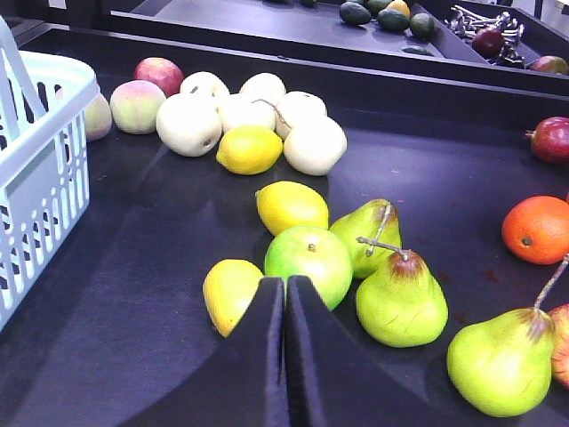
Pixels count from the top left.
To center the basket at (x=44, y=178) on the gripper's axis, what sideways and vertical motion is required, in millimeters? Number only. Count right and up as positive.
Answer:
(-195, -45)
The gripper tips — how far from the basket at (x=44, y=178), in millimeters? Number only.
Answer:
321
